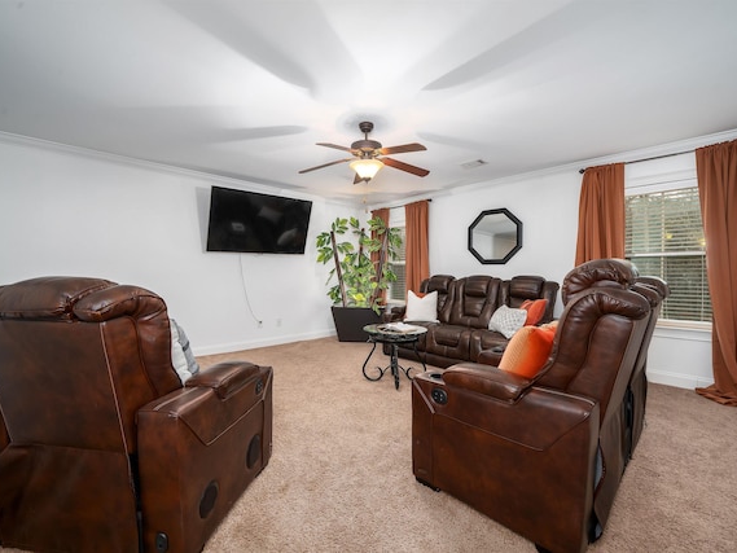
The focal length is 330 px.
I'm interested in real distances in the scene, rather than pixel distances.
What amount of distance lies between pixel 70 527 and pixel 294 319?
4.15 m

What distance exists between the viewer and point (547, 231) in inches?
165

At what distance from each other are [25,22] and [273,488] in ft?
8.91

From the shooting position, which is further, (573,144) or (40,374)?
(573,144)

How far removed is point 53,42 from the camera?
71.4 inches

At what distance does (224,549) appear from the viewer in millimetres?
1331

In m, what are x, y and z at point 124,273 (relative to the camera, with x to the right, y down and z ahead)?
(-2.82, -0.03, 3.79)

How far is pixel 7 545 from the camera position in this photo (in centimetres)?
127

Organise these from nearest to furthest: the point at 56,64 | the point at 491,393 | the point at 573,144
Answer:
the point at 491,393, the point at 56,64, the point at 573,144

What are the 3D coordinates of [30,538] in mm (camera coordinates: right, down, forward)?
(-1272, 984, 1231)

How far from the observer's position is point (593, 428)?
120 cm

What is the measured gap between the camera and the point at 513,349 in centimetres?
148

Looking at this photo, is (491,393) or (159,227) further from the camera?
(159,227)

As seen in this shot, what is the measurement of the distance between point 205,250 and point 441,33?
3820 millimetres

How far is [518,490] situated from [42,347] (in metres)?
1.79

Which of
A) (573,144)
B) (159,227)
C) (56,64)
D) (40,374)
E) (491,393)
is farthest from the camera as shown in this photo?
(159,227)

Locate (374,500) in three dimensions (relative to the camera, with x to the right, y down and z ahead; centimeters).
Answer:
(3, 111, 163)

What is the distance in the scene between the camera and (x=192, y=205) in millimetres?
4297

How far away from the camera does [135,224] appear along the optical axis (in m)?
3.86

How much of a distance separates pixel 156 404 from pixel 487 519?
1473 mm

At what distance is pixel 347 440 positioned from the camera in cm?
219

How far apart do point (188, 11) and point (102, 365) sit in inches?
66.4
